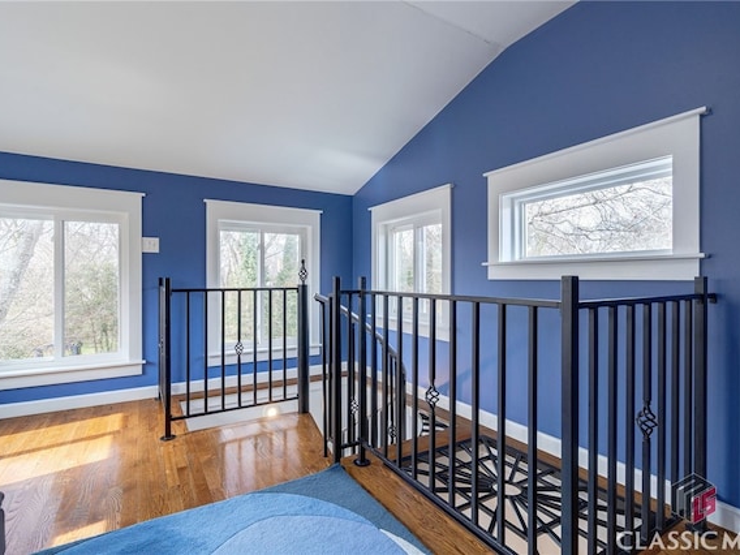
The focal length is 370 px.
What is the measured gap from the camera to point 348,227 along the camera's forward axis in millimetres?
4186

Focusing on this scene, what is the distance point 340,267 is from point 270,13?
2514mm

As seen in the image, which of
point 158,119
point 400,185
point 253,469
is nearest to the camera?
point 253,469

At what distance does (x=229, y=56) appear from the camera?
220 centimetres

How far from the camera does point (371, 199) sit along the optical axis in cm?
386

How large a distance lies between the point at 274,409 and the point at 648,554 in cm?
249

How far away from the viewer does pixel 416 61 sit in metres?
2.46

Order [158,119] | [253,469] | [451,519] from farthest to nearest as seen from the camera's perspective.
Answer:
[158,119]
[253,469]
[451,519]

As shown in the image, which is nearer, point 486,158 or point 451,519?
point 451,519

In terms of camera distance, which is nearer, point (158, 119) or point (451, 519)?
point (451, 519)

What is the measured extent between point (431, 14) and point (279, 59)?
932mm

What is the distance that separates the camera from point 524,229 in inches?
101

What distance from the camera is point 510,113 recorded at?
98.5 inches

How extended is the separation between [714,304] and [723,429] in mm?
525

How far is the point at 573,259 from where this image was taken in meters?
2.13

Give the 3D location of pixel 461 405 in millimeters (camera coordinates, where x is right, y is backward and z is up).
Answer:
(692, -2853, -971)

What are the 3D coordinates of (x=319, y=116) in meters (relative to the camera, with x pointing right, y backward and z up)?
(-0.38, -2.83, 1.22)

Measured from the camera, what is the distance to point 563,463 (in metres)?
1.03

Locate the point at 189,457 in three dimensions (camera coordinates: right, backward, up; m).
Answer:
(-1.03, -2.12, -1.03)

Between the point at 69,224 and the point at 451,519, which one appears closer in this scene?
the point at 451,519

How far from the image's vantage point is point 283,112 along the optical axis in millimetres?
2740

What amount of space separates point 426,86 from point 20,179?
122 inches

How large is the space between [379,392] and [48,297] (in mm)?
2910
